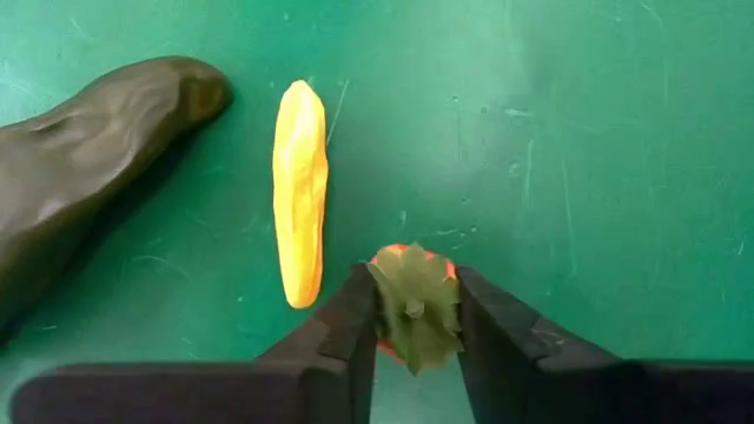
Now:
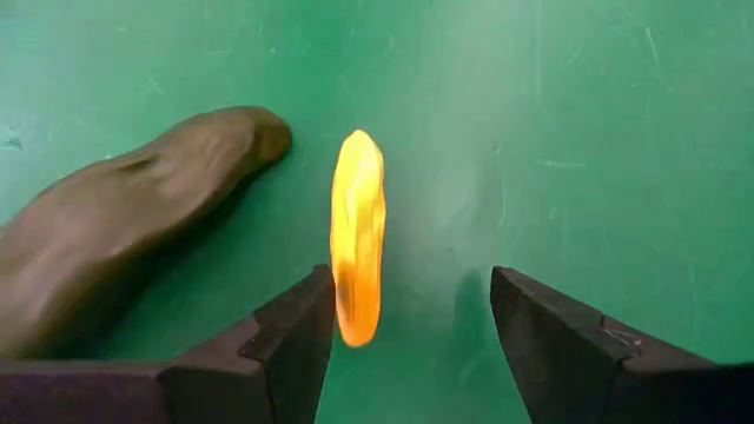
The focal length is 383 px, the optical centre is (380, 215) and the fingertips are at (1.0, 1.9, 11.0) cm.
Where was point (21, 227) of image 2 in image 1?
out of view
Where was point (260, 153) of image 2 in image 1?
[190, 111]
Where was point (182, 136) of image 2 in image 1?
[100, 93]
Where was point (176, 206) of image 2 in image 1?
[97, 173]
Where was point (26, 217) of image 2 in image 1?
out of view
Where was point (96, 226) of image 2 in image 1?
[9, 199]
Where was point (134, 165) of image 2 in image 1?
[49, 127]
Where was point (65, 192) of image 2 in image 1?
out of view
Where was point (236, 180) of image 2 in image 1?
[167, 141]
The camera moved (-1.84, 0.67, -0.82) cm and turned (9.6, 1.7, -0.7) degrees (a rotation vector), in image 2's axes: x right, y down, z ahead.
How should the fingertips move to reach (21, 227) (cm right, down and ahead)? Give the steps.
Same point in image 1: out of view, so can't triangulate
Depth by eye ≈ 9.0 cm
Right of the camera = (x - centre x) × depth / focal length = (21 - 380) × 9.0 / 383 = -8.4 cm
Down from the camera = (y - centre y) × depth / focal length = (227 - 215) × 9.0 / 383 = 0.3 cm
Offset = (right, down, depth) - fingertips = (-8.4, 0.3, 9.0) - (1.0, 1.9, 11.0) = (-9.4, -1.6, -2.0) cm
Between the fingers? no
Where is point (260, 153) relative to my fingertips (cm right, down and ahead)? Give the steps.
Same point in image 1: (190, 111)
Lens distortion: small
Without the rotation = (190, 111) rotated by (-9.6, -1.7, 0.7) degrees = (183, 174)
Disparity in x = 183 - 260 = -77 px
Pixels from centre = 183 - 380 = -197 px
Depth = (focal length × move right - pixels from centre × move ahead) / disparity = (383 × (-1.84) - (-197) × (-0.82)) / (-77) = (-704.72 - 161.54) / (-77) = -866.26 / (-77) = 11.3 cm
Right of the camera = (x - centre x) × depth / focal length = (260 - 380) × 11.3 / 383 = -3.5 cm
Down from the camera = (y - centre y) × depth / focal length = (153 - 215) × 11.3 / 383 = -1.8 cm
Offset = (right, down, depth) - fingertips = (-3.5, -1.8, 11.3) - (1.0, 1.9, 11.0) = (-4.5, -3.7, 0.3) cm
Between the fingers? no
